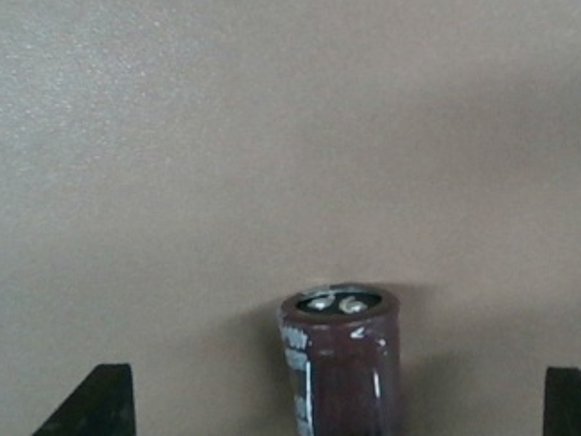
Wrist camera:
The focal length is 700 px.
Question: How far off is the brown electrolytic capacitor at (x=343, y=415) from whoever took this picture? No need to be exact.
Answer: Approx. 6 in

